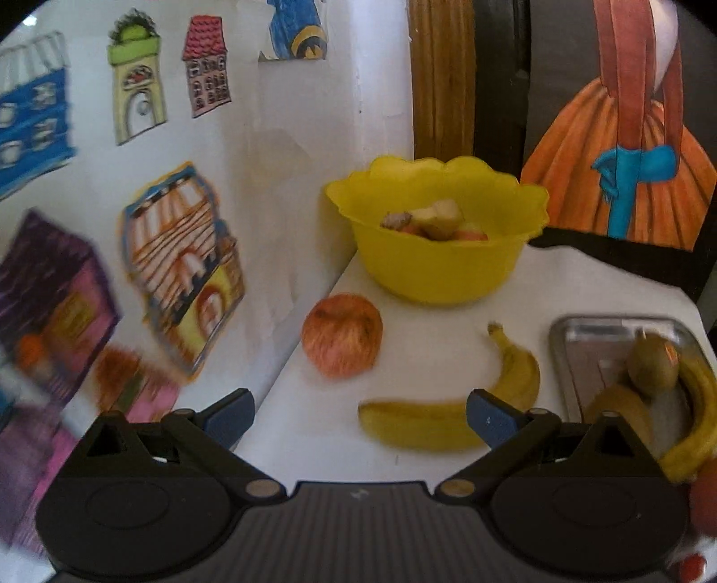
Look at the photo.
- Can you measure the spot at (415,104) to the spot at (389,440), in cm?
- The 3D distance between the spot at (415,104) and the spot at (389,440) comes to 36 centimetres.
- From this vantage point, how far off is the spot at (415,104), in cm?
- The spot at (415,104) has a depth from the camera of 33 centimetres.
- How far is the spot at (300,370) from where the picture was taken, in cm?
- The picture puts the spot at (300,370) at a depth of 27 centimetres.
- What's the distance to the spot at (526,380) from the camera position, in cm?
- Looking through the camera, the spot at (526,380) is about 21 centimetres away.
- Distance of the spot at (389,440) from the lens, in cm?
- The spot at (389,440) has a depth from the camera of 21 centimetres.
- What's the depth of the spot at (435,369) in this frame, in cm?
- Measured from the camera, the spot at (435,369) is 26 centimetres away.
